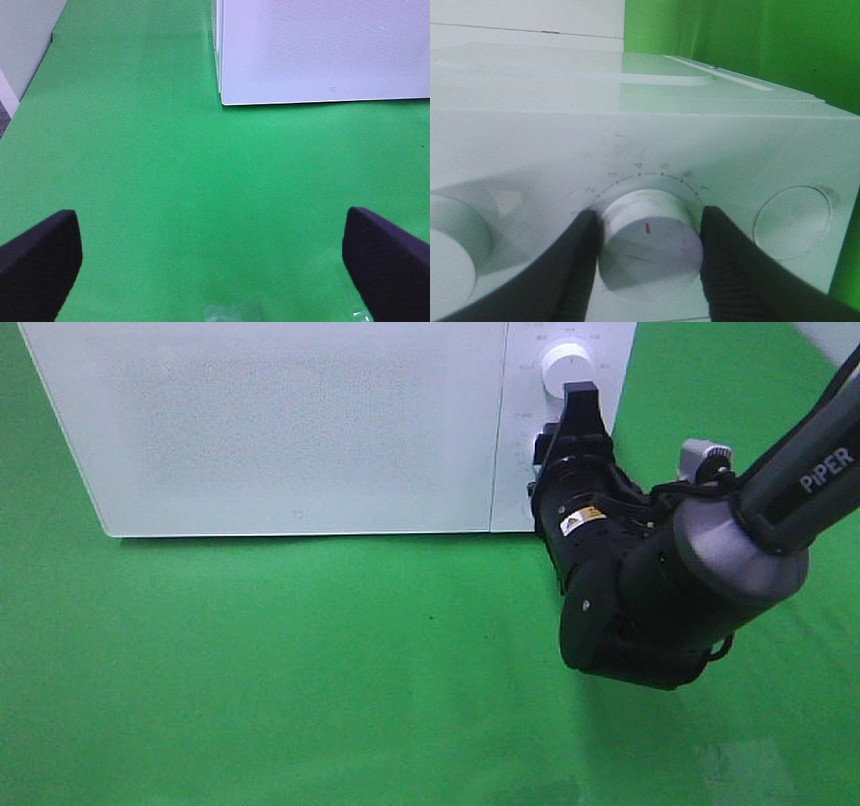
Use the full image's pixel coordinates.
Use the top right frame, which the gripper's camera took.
(1) I need the distance between the fingertips and the round recessed button seen at (793, 220).
(1) 0.04 metres
(2) 0.06 metres
Solution: 2
